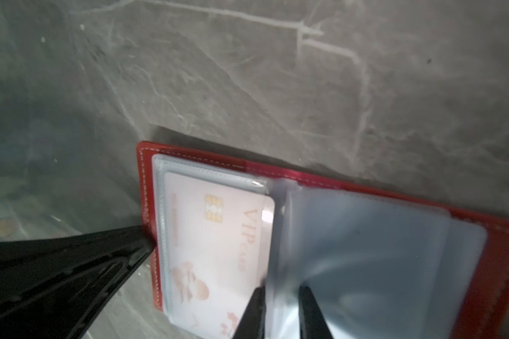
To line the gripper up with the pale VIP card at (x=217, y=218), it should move 1.1 inches to the left and 1.0 inches up.
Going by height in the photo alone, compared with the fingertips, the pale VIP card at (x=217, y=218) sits higher.
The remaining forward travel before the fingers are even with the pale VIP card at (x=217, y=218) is 0.9 inches.
